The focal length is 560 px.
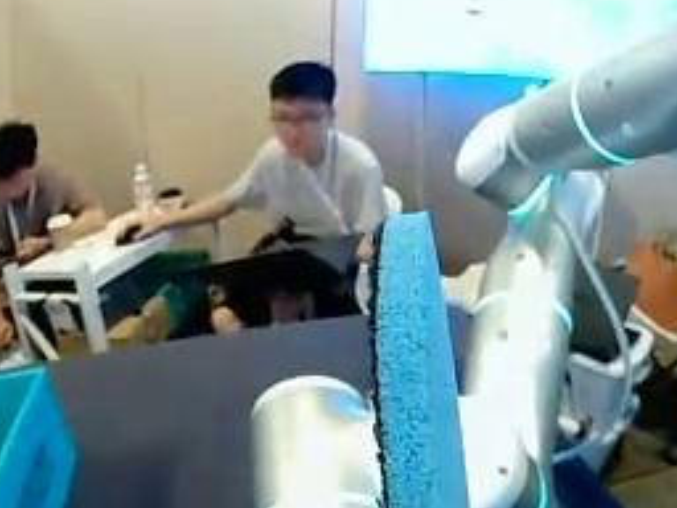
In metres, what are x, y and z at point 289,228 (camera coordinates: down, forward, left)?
(-0.089, 1.928, 0.169)

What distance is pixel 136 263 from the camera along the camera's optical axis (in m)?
1.743

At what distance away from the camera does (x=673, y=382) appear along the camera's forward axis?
191.8 cm

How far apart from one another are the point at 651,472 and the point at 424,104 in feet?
5.067

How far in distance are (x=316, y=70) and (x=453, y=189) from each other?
2.591 feet

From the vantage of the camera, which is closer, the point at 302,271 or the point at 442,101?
the point at 302,271

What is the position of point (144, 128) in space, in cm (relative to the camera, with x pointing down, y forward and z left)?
(-54.6, 219.2, 80.9)

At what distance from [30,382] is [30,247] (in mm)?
1369

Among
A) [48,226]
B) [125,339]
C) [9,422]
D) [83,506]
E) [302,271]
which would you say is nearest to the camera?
[83,506]

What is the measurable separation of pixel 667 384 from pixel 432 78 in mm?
1520

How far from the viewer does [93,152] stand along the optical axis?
2235 mm

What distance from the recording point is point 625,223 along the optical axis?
79.36 inches

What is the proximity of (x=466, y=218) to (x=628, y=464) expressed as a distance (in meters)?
1.097

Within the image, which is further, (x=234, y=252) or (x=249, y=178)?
(x=234, y=252)

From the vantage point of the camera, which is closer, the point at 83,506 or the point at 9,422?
the point at 83,506

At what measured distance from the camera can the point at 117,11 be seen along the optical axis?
6.777ft

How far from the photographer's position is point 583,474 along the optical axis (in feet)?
1.890

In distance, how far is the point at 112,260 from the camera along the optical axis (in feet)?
5.347

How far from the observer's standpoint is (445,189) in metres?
2.110

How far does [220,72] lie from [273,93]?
0.652 m

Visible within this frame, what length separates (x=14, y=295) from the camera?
165.6 centimetres

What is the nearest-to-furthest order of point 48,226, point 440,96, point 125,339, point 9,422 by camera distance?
point 9,422 < point 125,339 < point 48,226 < point 440,96

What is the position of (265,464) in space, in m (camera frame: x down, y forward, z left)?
(0.152, 0.393, 0.058)
